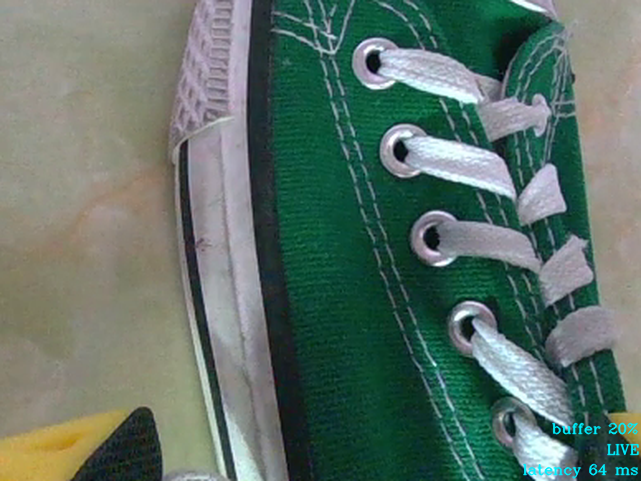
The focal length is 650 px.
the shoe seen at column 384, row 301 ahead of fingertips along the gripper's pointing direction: 19 millimetres
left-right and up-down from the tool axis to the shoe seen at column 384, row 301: right: 1 millimetre and up: 4 millimetres
